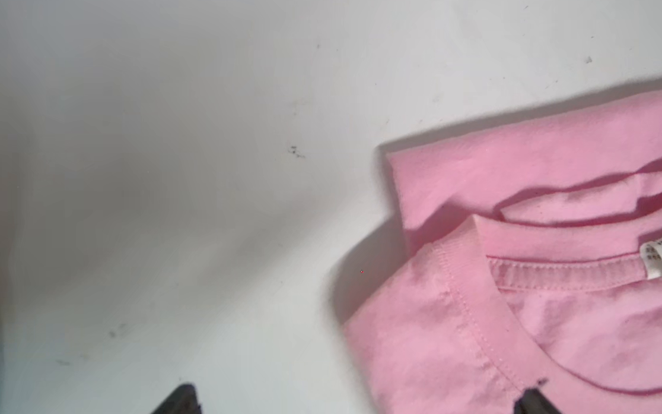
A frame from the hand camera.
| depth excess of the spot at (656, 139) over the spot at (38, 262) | 0.024 m |
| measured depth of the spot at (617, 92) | 0.178 m |
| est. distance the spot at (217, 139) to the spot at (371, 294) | 0.082 m |
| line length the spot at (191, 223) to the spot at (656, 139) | 0.210 m |
